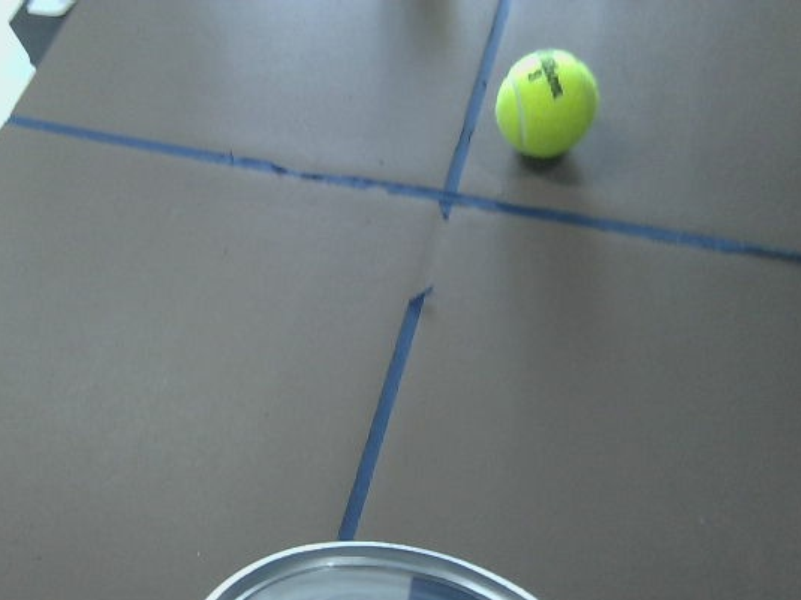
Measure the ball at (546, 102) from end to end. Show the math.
Actual size ≈ 6.7 cm
Opposite edges: (512, 69), (580, 136)
Apparent size = √((580 - 512)² + (136 - 69)²) = 95 px
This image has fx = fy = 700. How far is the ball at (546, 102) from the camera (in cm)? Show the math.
Distance = focal length × actual size / apparent size = 700 × 6.7 / 95 = 49.4 cm
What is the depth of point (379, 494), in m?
0.430
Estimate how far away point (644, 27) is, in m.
0.562
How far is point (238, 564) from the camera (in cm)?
42.5
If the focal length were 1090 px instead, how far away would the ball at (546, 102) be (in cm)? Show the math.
Distance = focal length × actual size / apparent size = 1090 × 6.7 / 95 = 76.9 cm
